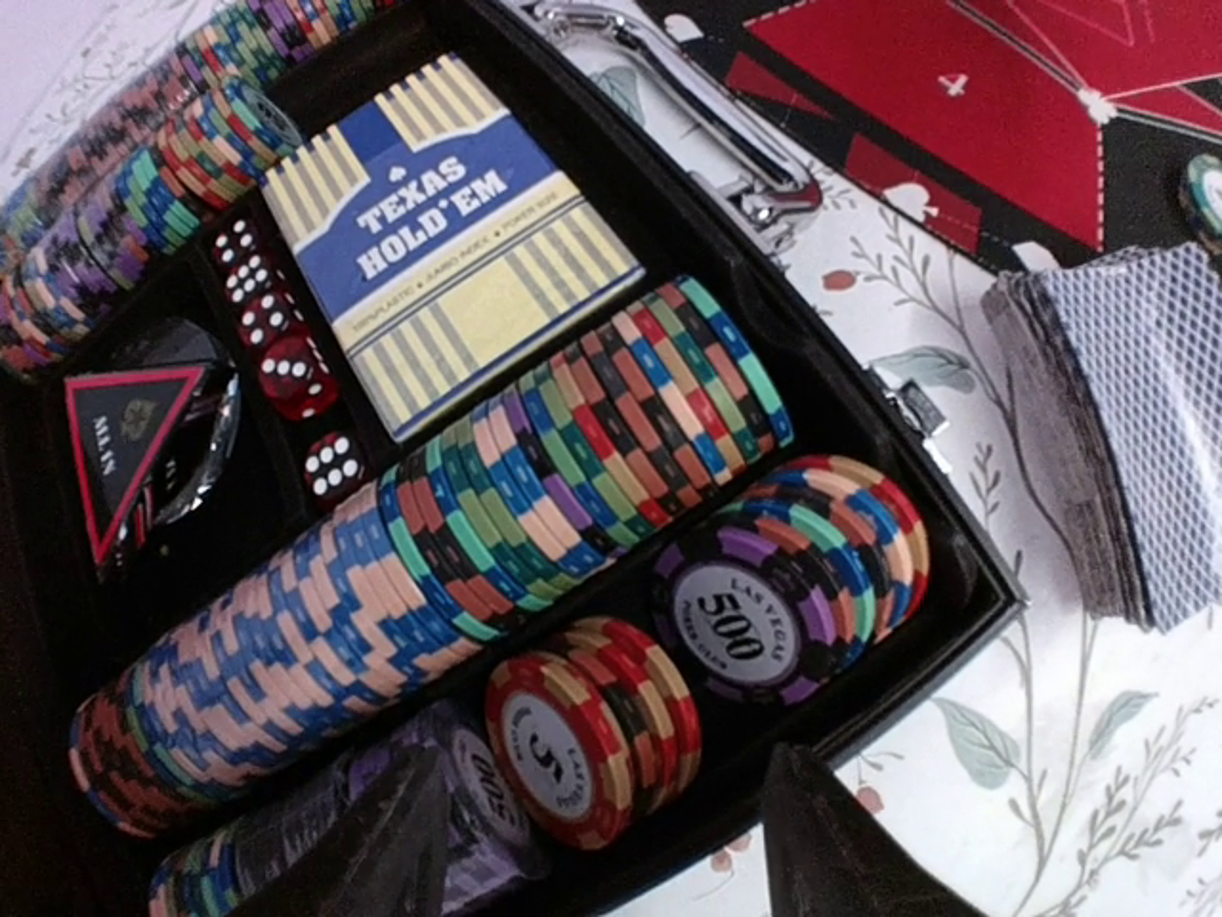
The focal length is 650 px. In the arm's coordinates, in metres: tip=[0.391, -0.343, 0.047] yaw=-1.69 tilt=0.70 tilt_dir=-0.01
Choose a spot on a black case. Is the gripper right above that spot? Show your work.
Black case: pixel (69, 629)
Where the gripper would land: (611, 771)
Gap right in the picture ≈ -0.141 m
Gap up in the picture ≈ 0.013 m
Picture right, in the arm's axes = (cos(yaw), sin(yaw)) = (cos(-1.69), sin(-1.69)) = (-0.119, -0.993)
Picture up, in the arm's axes = (-sin(yaw), cos(yaw)) = (0.993, -0.119)
Move = gap right × picture right + gap up × picture up = -0.141 × (-0.119, -0.993) + 0.013 × (0.993, -0.119) = (0.030, 0.138) m
New position = tip + move = (0.391, -0.343) + (0.030, 0.138) = (0.421, -0.205) m
Length of the move = √(0.030² + 0.138²) = 0.141 m
Lined up (within 0.02 m)? 0.141 ≥ 0.02, so no
